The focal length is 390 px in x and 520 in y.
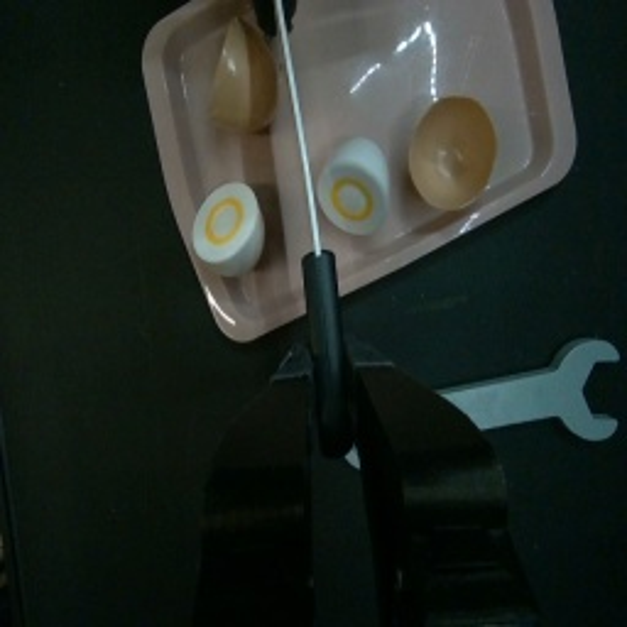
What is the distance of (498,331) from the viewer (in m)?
0.23

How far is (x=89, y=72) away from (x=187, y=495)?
0.758ft

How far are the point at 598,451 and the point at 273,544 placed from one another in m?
0.24

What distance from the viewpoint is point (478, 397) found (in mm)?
231

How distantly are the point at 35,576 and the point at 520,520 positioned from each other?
330mm

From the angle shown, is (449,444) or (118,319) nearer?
(449,444)

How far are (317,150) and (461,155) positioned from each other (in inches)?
3.34

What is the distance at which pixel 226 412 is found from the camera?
261mm

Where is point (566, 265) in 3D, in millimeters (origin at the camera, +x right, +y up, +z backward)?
(153, 21, -232)

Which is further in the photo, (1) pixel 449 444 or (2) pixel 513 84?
(2) pixel 513 84

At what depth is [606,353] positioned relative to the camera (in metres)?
0.23

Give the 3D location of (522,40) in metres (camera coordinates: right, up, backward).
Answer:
(0.121, 0.119, -0.223)

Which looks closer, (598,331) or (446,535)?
(446,535)

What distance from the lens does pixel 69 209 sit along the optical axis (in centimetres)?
26.7

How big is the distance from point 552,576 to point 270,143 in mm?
270

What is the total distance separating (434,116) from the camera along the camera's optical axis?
0.21 metres

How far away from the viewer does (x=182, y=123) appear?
0.828ft

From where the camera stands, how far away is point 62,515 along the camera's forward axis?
0.27 m

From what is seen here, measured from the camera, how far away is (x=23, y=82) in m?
0.27

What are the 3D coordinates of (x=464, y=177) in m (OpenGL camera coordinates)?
(0.082, 0.055, -0.210)

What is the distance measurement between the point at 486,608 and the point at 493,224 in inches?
7.98
